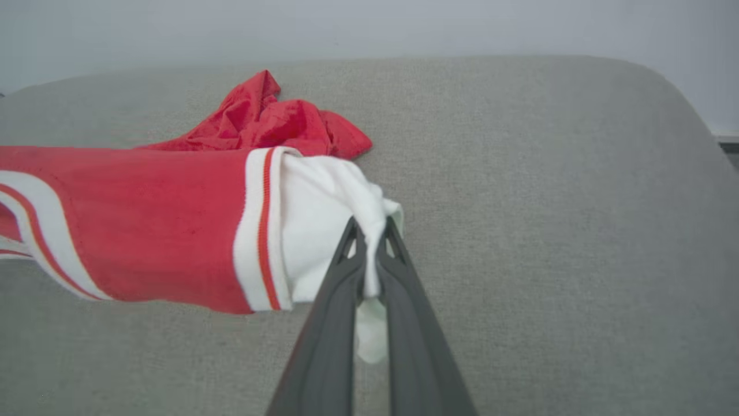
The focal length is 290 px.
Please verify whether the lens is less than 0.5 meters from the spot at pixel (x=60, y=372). yes
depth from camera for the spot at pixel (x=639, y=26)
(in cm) roughly 42.6 centimeters
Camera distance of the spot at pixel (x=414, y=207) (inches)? roughly 9.5 inches
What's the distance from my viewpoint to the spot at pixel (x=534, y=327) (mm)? roughly 194 millimeters
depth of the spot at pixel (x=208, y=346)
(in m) roughly 0.207 meters
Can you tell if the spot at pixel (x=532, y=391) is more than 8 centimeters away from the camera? yes
